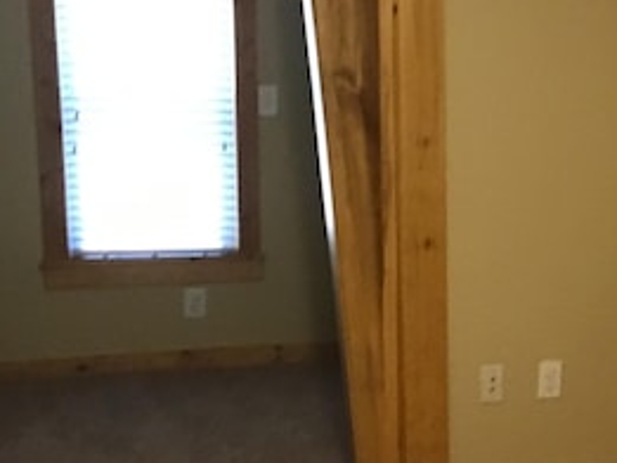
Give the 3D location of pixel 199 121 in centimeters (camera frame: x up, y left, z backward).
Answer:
(44, 43, -550)

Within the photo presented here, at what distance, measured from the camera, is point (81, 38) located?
5404mm

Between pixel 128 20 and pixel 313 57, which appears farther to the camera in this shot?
pixel 128 20

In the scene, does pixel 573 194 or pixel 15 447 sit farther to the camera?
pixel 15 447

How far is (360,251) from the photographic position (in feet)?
12.5

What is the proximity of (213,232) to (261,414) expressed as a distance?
3.17 ft

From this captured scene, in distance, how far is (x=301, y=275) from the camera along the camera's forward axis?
226 inches

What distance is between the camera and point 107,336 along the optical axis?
565 centimetres

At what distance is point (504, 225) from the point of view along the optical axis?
383 centimetres

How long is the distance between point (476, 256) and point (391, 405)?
49 cm

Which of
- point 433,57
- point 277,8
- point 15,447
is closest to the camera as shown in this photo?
point 433,57

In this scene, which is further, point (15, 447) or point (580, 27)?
point (15, 447)

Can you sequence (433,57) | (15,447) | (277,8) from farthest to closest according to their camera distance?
(277,8) → (15,447) → (433,57)

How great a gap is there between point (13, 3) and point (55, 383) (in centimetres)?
149

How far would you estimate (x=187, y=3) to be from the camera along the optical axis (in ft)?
17.8

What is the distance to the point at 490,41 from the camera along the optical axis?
3728mm

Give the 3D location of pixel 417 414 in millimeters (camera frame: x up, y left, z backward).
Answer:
(-529, -313, -3871)

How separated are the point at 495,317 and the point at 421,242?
33 centimetres

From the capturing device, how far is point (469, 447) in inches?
155

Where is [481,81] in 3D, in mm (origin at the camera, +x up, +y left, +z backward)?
(420, -481, -3744)

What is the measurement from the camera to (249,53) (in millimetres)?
5490

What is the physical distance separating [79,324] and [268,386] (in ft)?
2.77

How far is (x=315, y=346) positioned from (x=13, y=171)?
1.42m
